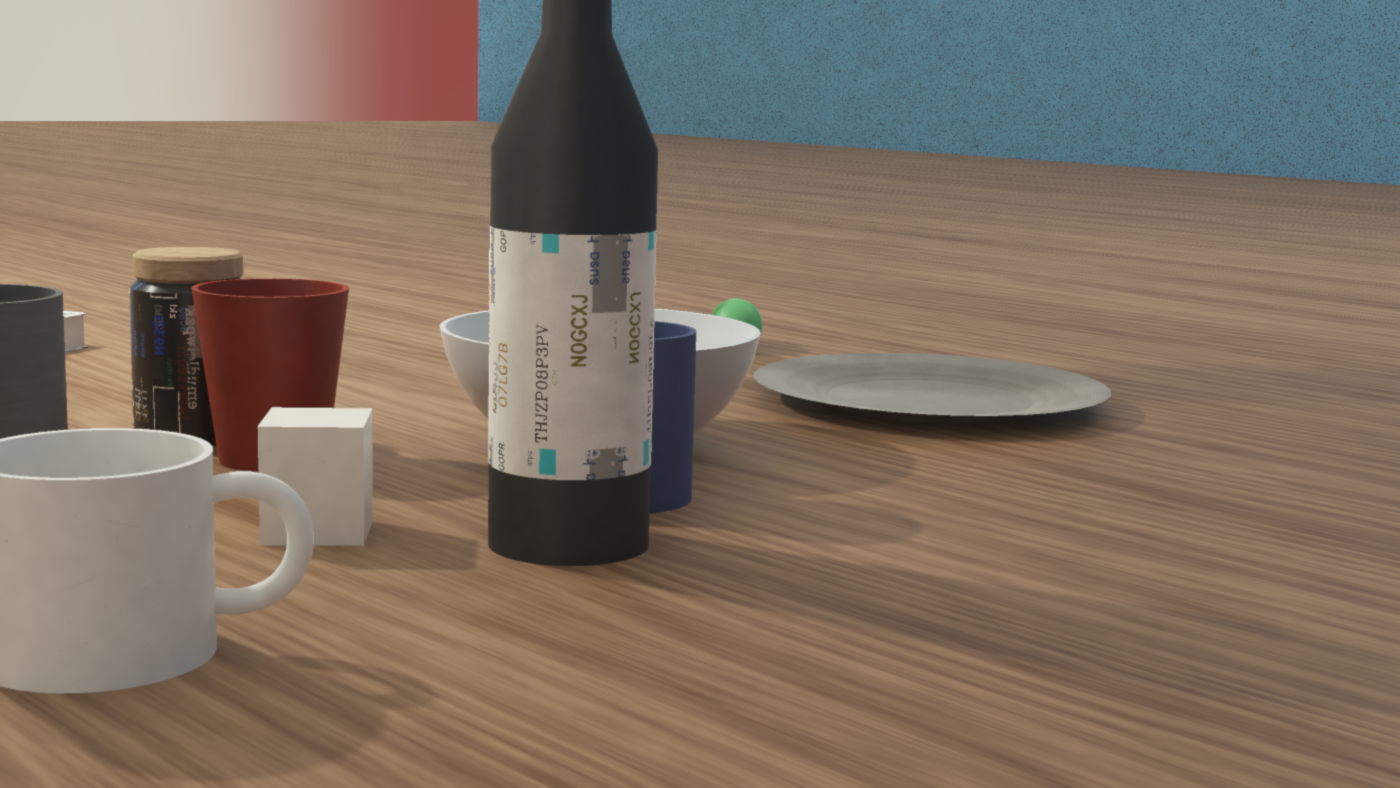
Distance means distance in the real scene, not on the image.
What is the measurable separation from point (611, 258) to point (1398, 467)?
1.790 feet

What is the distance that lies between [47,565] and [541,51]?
1.023ft

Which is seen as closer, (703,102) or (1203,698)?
(1203,698)

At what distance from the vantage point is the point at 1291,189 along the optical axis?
3.828 m

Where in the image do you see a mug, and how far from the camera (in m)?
[122,557], 0.622 m

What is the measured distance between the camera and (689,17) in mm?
5781

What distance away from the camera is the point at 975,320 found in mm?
1641

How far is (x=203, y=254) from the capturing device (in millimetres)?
1013

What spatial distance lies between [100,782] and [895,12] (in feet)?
15.836

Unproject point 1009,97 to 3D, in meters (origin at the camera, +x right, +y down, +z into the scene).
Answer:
(0.856, -0.820, 4.893)

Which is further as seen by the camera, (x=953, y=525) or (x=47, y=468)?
(x=953, y=525)

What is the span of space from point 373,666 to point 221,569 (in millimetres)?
150

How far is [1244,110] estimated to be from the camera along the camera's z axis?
4385 mm

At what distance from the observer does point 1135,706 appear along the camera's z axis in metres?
0.642

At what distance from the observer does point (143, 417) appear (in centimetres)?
101.5

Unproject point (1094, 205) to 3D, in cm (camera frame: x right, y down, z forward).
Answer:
(70.8, -33.8, 317.3)

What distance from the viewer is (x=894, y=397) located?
121.7 centimetres

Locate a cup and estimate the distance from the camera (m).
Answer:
(267,353), 0.944 m

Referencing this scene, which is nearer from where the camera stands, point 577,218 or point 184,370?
point 577,218
